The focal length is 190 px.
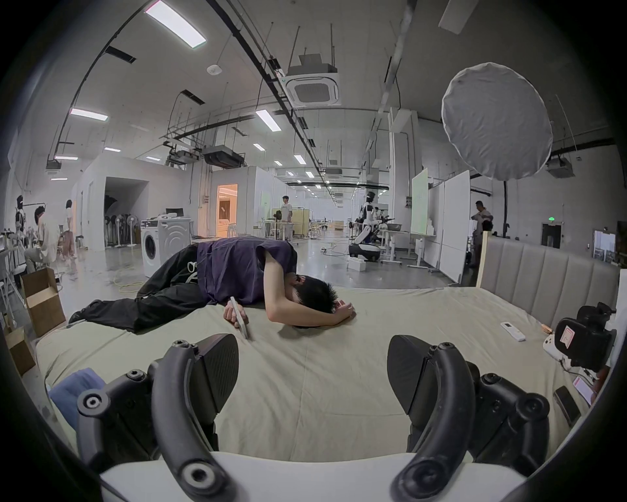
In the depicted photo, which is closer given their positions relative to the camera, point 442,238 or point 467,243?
point 467,243

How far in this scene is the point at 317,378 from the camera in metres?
0.374

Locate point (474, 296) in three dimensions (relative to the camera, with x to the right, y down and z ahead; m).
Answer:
(0.931, 0.258, 0.798)

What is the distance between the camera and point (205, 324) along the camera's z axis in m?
0.544

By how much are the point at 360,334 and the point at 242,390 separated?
400mm

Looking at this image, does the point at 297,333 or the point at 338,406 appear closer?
the point at 338,406

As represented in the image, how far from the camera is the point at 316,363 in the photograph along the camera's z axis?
16.87 inches

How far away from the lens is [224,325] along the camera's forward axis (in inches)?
21.84

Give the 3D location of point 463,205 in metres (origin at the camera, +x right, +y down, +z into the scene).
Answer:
(2.311, -0.724, 2.215)

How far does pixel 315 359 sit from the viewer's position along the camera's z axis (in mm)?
444

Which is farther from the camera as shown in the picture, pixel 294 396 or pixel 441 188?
pixel 441 188

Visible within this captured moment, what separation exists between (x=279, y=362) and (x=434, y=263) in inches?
153.68

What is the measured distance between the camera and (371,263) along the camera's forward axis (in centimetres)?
390.9

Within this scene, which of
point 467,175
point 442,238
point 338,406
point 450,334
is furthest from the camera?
point 442,238

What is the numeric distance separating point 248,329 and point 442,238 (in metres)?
3.688

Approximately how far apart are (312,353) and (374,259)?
380.0cm

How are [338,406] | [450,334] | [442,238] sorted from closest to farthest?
[338,406]
[450,334]
[442,238]

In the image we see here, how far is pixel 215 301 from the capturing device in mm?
702

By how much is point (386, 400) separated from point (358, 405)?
0.216ft

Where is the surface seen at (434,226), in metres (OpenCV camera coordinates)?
(2.601, -0.552, 3.463)

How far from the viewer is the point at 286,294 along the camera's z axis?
2.033 feet

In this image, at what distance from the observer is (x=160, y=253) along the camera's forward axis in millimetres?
1857

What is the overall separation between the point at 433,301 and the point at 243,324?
0.865 m
